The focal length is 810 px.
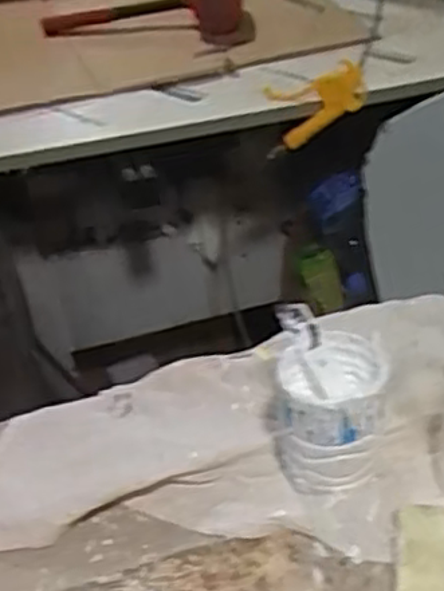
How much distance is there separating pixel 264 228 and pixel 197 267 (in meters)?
0.15

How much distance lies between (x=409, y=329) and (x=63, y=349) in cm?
116.7

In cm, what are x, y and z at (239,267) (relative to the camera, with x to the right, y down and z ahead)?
(3.6, -5.4, 162.0)

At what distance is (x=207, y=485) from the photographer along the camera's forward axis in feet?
1.71

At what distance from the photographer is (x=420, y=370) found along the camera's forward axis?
58.1 centimetres

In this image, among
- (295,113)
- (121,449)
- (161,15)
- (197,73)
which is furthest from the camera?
(161,15)

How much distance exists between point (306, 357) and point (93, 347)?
1223mm

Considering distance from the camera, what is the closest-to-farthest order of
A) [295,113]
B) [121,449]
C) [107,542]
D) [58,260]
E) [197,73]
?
[107,542] < [121,449] < [295,113] < [197,73] < [58,260]

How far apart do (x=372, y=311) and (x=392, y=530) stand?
214 millimetres

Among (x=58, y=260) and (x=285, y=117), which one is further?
(x=58, y=260)

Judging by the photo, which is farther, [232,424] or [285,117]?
[285,117]

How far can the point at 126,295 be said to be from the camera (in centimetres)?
159.4

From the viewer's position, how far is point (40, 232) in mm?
1481

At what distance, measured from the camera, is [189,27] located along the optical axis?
132.4 centimetres

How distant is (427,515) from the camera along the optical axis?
1.496ft

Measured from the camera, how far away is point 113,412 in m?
0.59

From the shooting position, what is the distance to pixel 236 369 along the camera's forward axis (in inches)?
23.74

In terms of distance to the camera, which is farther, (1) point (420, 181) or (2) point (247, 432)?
(1) point (420, 181)

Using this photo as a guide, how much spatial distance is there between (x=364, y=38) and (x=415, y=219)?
265 millimetres

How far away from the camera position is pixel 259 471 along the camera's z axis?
1.726ft

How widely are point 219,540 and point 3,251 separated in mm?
1091

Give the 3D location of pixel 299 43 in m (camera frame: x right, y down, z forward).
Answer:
(0.111, -0.351, 1.165)

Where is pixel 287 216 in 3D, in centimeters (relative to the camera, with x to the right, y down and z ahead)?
(12.4, -14.6, 152.8)
